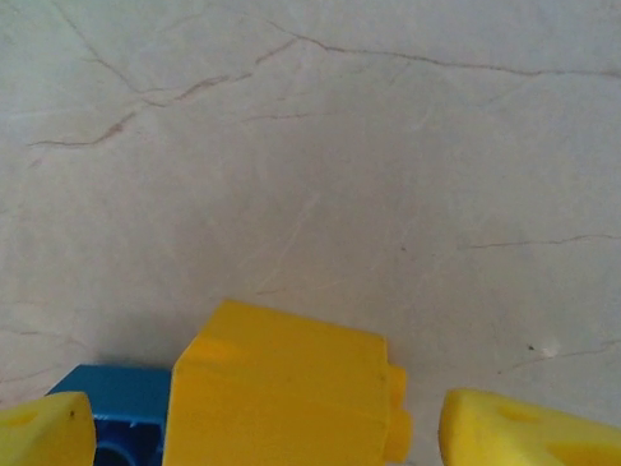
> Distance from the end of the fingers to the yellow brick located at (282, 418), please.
7 millimeters.
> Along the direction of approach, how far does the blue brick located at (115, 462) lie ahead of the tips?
9 millimeters.
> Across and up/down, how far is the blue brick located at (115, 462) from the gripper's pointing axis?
33 millimeters to the left; 25 millimeters down.
